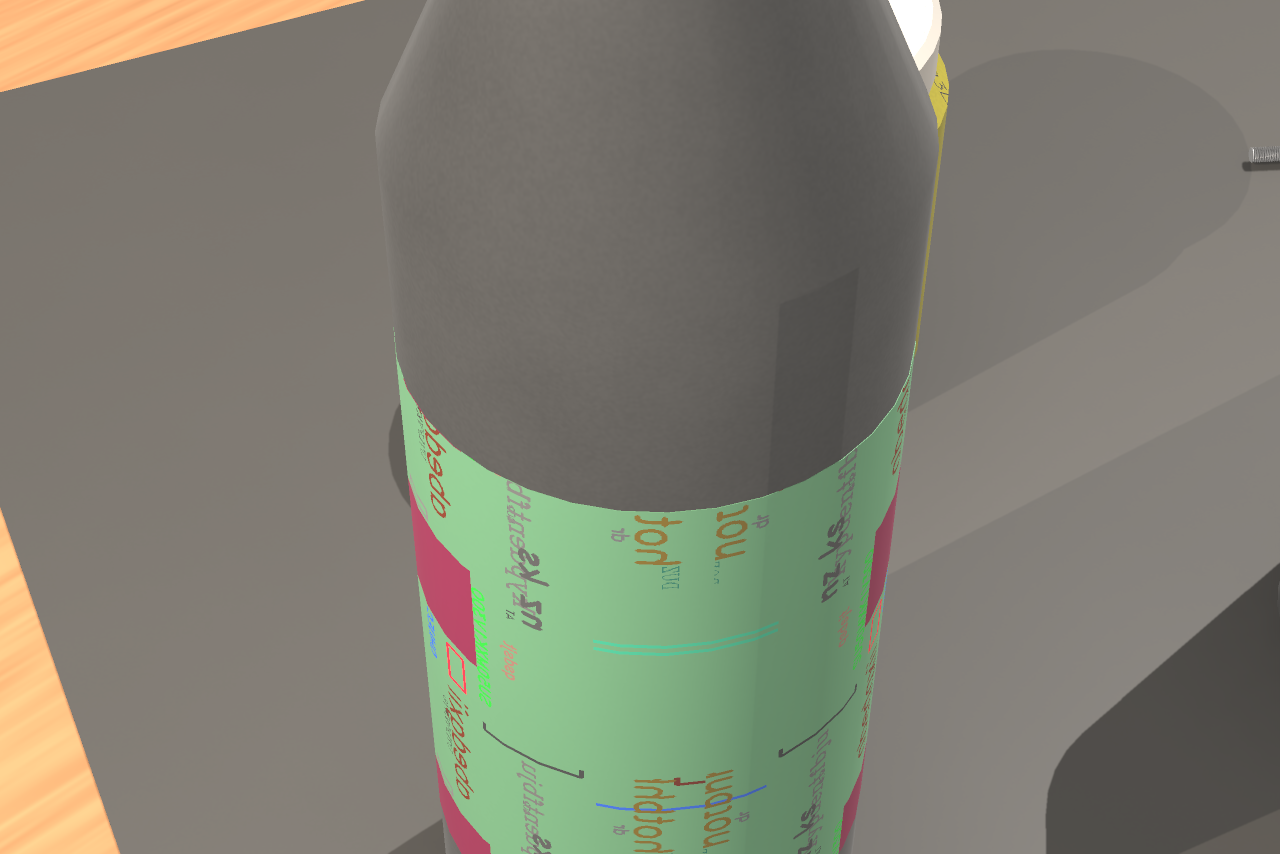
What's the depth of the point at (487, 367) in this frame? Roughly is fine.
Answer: ~31 cm
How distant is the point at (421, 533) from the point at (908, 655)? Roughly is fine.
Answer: ~17 cm
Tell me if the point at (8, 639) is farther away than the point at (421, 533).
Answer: Yes
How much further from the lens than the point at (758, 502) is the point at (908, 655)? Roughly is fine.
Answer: ~17 cm
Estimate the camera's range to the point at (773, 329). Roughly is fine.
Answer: ~29 cm
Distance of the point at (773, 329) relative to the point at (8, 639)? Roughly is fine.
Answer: ~25 cm
